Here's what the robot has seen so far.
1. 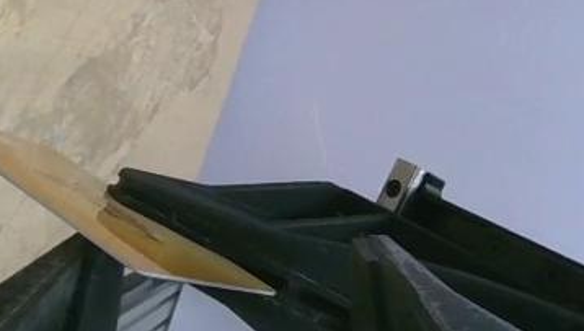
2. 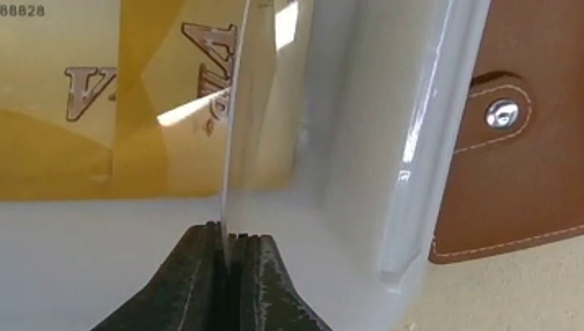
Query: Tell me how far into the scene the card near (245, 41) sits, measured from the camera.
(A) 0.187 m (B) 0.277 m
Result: (A) 0.187 m
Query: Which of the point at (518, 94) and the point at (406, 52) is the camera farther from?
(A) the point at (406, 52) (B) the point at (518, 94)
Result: (B) the point at (518, 94)
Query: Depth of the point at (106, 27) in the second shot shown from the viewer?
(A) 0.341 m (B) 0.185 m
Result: (B) 0.185 m
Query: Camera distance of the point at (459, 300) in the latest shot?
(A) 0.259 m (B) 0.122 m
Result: (A) 0.259 m
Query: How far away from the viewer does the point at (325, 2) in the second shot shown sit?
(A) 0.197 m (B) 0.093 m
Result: (A) 0.197 m
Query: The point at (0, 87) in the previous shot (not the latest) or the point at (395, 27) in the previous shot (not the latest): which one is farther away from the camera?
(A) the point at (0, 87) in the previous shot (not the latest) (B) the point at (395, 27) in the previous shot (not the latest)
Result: (B) the point at (395, 27) in the previous shot (not the latest)
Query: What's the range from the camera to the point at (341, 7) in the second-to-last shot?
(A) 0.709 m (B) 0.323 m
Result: (A) 0.709 m
